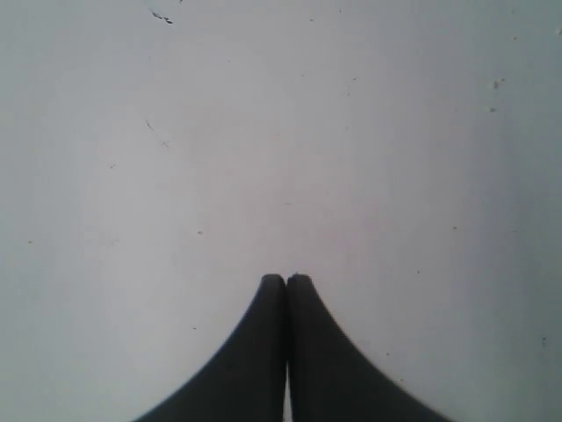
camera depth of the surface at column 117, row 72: 284 millimeters.
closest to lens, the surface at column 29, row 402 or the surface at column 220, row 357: The surface at column 220, row 357.
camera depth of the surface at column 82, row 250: 280 millimeters.
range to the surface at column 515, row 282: 282 millimeters.
